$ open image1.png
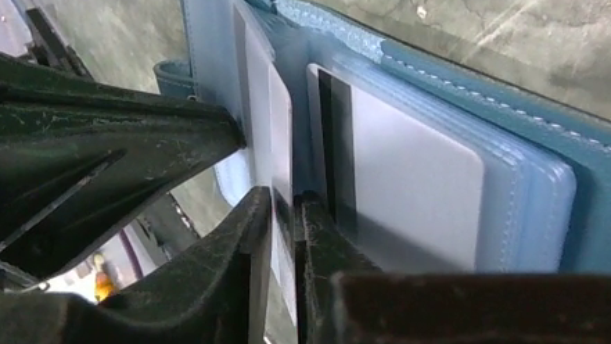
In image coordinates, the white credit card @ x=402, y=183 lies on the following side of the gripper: right.
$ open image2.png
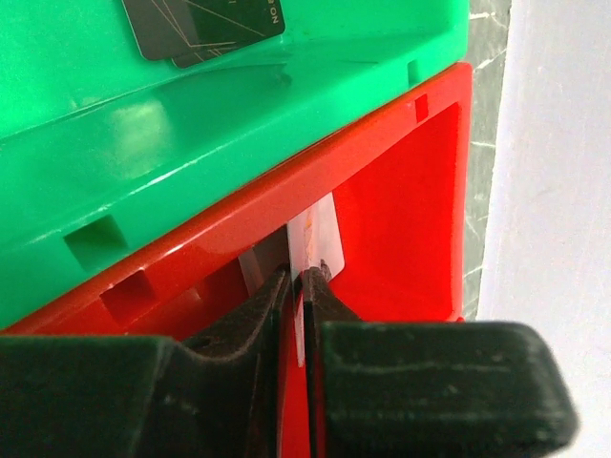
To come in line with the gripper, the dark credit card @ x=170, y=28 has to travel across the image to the right.
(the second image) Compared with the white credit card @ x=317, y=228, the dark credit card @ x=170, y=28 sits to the left in the photo.
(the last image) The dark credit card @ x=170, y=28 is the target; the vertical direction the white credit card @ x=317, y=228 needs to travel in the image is up.
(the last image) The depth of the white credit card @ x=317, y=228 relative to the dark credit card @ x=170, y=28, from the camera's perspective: farther.
